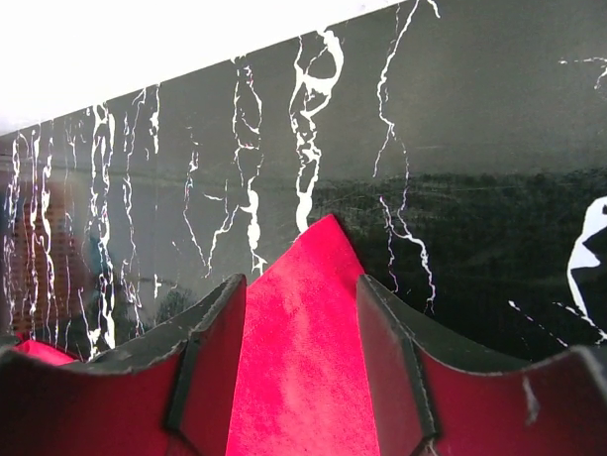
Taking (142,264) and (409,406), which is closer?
(409,406)

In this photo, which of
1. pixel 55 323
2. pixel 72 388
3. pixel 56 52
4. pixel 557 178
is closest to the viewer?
pixel 72 388

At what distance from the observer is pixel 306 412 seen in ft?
0.562

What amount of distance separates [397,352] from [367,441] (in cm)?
8.7

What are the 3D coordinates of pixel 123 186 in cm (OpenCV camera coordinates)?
(-13.1, -3.0, 28.2)

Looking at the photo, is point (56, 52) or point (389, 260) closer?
point (389, 260)

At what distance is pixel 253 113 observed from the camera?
7.57 inches

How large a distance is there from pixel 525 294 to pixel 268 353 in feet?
0.379

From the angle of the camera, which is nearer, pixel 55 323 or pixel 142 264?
pixel 142 264

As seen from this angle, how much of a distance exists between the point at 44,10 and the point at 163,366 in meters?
0.170

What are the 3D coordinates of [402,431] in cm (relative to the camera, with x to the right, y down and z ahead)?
(2.2, 4.4, 8.3)

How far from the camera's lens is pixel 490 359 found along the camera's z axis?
69 millimetres

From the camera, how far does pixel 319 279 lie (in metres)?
0.164

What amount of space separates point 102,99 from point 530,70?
11.63 inches

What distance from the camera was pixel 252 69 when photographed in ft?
0.631

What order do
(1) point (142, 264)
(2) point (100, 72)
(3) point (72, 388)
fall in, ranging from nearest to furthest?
(3) point (72, 388)
(2) point (100, 72)
(1) point (142, 264)

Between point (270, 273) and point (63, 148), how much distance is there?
0.935ft

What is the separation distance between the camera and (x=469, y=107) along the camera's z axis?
126 mm

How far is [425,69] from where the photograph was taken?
0.136 meters

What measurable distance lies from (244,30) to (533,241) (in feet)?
0.475

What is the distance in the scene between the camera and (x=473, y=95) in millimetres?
126

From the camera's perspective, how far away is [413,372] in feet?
0.245

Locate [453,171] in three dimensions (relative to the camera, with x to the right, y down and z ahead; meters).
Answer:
(0.050, -0.019, 0.130)
